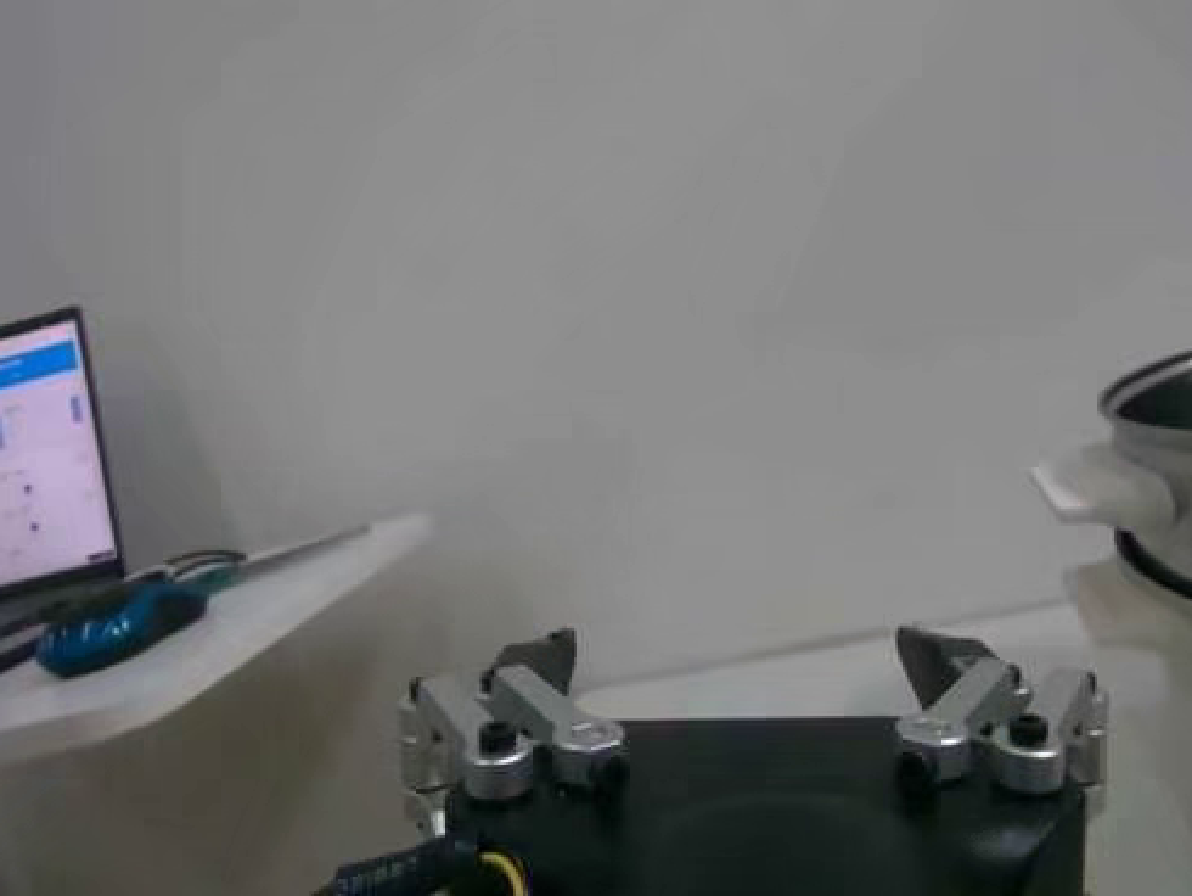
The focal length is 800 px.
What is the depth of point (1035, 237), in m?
0.634
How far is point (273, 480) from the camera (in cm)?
75.8
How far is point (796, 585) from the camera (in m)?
0.713
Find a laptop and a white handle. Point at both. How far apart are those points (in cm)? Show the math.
Laptop: pixel (15, 534), depth ≈ 69.0 cm
White handle: pixel (1095, 485), depth ≈ 35.1 cm
Offset across the image ≈ 77.2 cm
Depth offset = 69.0 − 35.1 = 33.9 cm
Total distance = √(offset across the image² + depth offset²) = √(77.2² + 33.9²) = 84.3 cm
